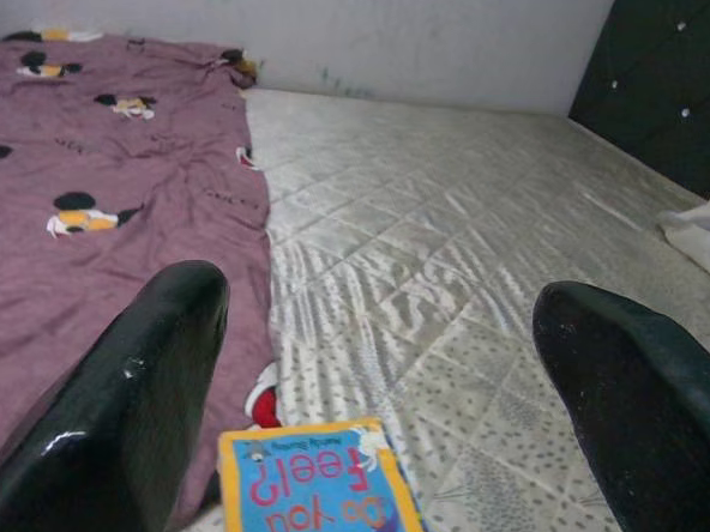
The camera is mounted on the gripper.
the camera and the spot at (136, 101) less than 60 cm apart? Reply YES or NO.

NO

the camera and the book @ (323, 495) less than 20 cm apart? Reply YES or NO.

NO

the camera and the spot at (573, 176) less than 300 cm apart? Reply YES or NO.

YES

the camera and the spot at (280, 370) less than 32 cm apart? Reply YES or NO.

NO

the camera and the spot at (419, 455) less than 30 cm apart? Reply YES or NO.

NO

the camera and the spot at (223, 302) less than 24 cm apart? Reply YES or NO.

YES

